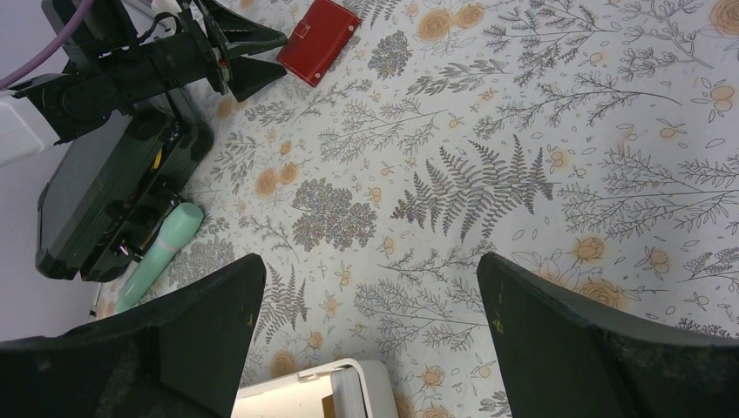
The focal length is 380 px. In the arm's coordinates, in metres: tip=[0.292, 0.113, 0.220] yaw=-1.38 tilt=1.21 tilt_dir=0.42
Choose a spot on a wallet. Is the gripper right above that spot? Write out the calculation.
Wallet: at (327, 26)
Where the gripper would land: (503, 291)
Offset right in the image ≈ -0.181 m
Offset up in the image ≈ 0.343 m
Image right, in the arm's axes = (cos(yaw), sin(yaw)) = (cos(-1.38), sin(-1.38)) = (0.190, -0.982)
Image up, in the arm's axes = (-sin(yaw), cos(yaw)) = (0.982, 0.190)
Move = offset right × image right + offset up × image up = -0.181 × (0.190, -0.982) + 0.343 × (0.982, 0.190) = (0.302, 0.243) m
Target = tip + move = (0.292, 0.113) + (0.302, 0.243) = (0.594, 0.356) m
Distance to move = √(0.302² + 0.243²) = 0.388 m
Lined up (within 0.02 m)? 0.388 ≥ 0.02, so no
